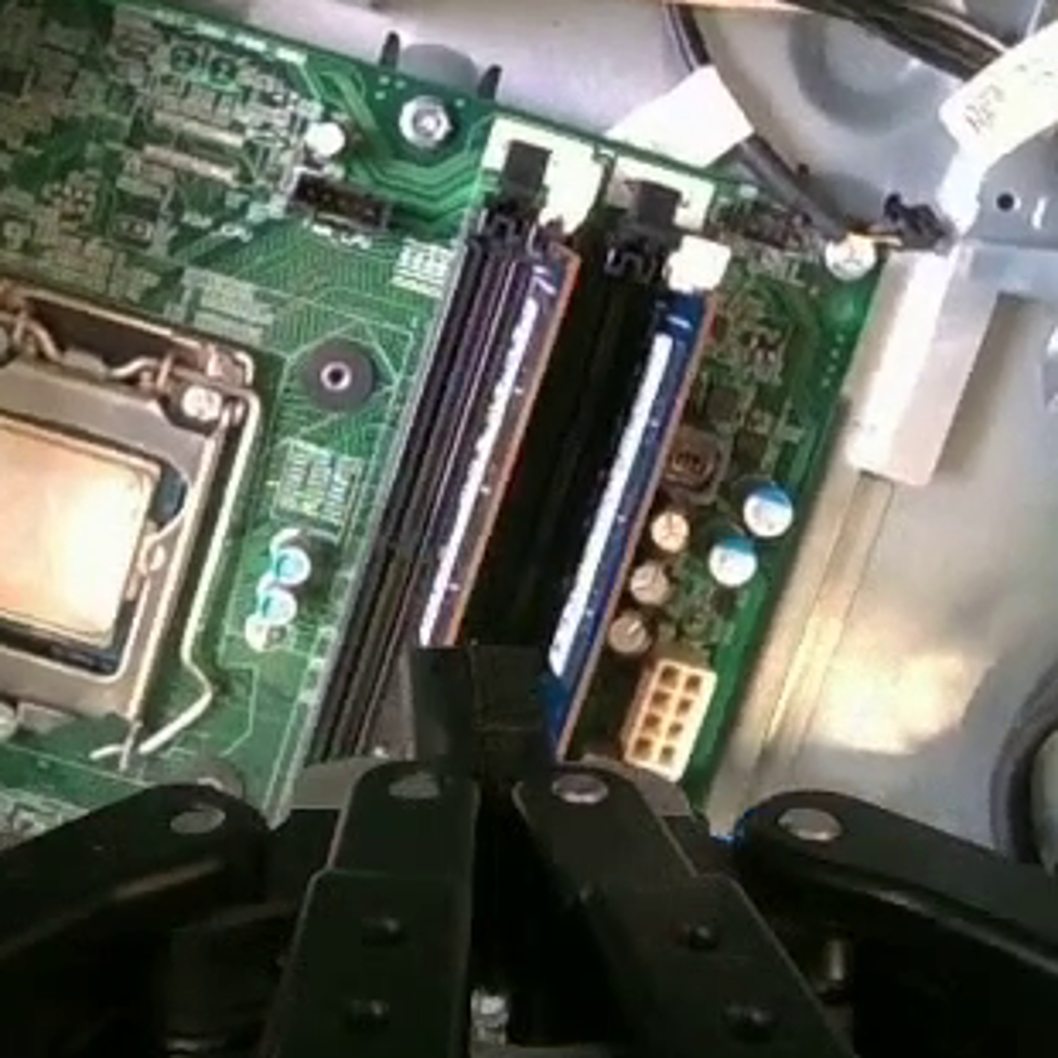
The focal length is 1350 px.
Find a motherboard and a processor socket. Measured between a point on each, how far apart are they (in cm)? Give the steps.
Motherboard: pixel (1, 370), depth ≈ 21.7 cm
Processor socket: pixel (93, 438), depth ≈ 21.8 cm
Difference across the image ≈ 1.8 cm
Depth difference = 21.8 − 21.7 = 0.1 cm
Distance = √(difference across the image² + depth difference²) = √(1.8² + 0.1²) = 1.8 cm
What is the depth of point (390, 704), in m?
0.222
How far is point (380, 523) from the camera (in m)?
0.218
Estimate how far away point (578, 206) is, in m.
0.199
